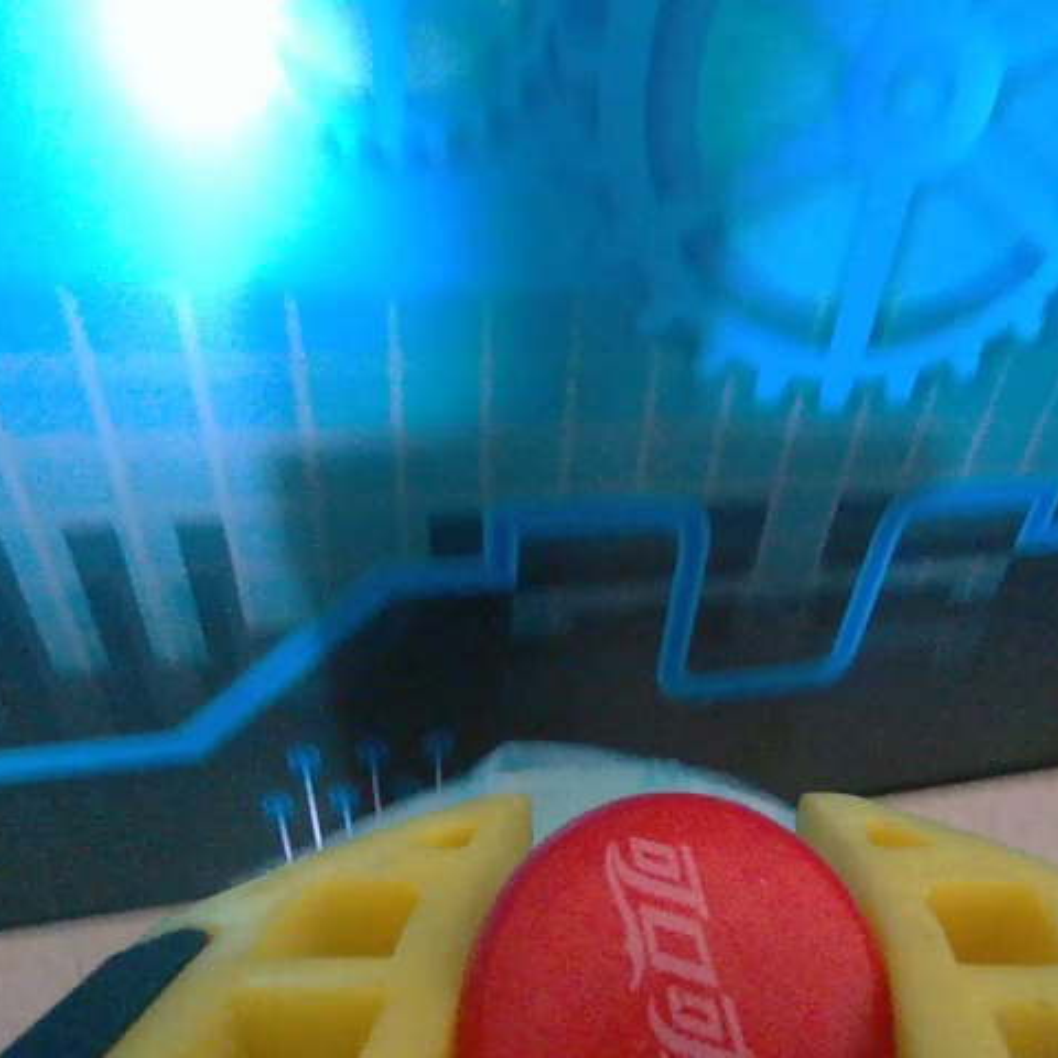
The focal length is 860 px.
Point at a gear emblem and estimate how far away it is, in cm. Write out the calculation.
Position in the image: (402, 78)
Edges: (292, 81), (538, 81)
Span in the image = 538 - 292 = 246 px
Actual span ≈ 8.2 cm
Distance = focal length × actual span / span in the image = 860 × 8.2 / 246 = 28.7 cm
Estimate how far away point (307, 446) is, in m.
0.365
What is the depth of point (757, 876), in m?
0.071
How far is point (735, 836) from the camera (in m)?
0.078
